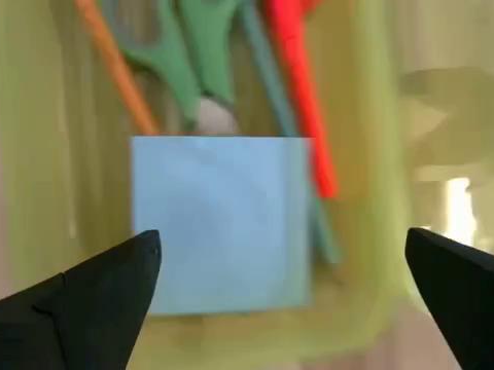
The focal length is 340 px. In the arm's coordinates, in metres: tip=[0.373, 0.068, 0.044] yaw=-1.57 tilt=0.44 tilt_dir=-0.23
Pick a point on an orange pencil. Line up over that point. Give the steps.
Orange pencil: at (91, 20)
Where the gripper would land: (268, 235)
Offset right in the picture ≈ -0.077 m
Offset up in the picture ≈ 0.092 m
Picture right, in the arm's axes = (cos(yaw), sin(yaw)) = (cos(-1.57), sin(-1.57)) = (0.001, -1.000)
Picture up, in the arm's axes = (-sin(yaw), cos(yaw)) = (1.000, 0.001)
Move = offset right × picture right + offset up × picture up = -0.077 × (0.001, -1.000) + 0.092 × (1.000, 0.001) = (0.092, 0.077) m
New position = tip + move = (0.373, 0.068) + (0.092, 0.077) = (0.465, 0.145) m
Length of the move = √(0.092² + 0.077²) = 0.120 m
Lined up before the move (within 0.02 m)? 0.120 ≥ 0.02, so no
